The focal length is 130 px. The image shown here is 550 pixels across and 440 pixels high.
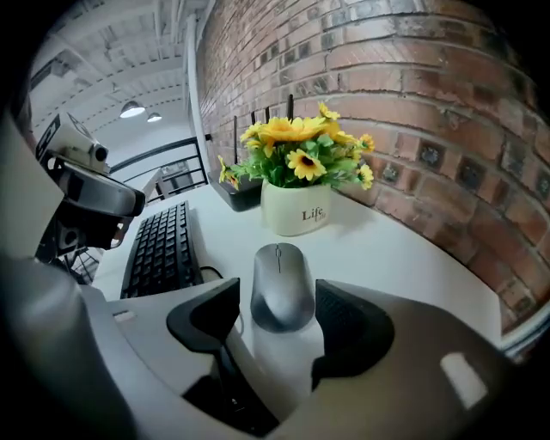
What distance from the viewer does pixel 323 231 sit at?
20.9 centimetres

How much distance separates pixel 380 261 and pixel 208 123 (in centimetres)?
194.1

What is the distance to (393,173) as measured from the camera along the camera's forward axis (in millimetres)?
192

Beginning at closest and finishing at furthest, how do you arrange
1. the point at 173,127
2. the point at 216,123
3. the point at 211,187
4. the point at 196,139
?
the point at 211,187 < the point at 216,123 < the point at 196,139 < the point at 173,127

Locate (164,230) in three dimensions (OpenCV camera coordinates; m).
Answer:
(-0.193, 0.024, 0.185)

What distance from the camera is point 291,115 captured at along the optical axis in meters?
0.208

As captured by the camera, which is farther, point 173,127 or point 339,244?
point 173,127

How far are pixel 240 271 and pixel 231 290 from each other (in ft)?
0.265

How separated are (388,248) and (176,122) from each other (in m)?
5.220

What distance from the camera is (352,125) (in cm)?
21.8

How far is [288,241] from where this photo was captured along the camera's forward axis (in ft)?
0.639

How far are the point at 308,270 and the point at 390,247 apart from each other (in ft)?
0.487

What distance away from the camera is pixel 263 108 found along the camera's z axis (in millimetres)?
428

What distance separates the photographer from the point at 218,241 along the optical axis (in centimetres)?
20.1

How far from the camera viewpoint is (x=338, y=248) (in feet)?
0.583

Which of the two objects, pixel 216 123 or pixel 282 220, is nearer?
pixel 282 220

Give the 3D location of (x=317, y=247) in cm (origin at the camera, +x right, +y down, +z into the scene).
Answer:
(6.2, 4.6, 18.3)
